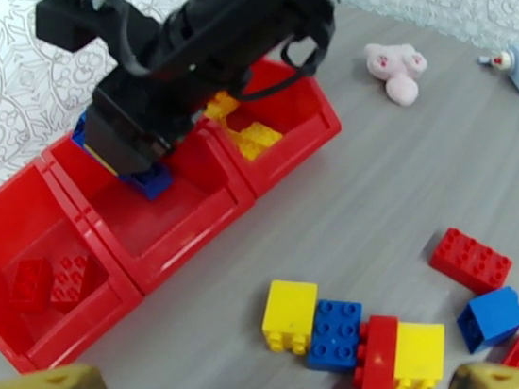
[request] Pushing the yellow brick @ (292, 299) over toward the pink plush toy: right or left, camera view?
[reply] right
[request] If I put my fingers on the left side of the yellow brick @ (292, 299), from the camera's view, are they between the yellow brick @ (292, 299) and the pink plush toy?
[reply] no
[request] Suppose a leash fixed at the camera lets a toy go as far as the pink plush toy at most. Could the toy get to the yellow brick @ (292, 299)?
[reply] yes
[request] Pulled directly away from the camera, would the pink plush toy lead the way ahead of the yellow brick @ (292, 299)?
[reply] yes
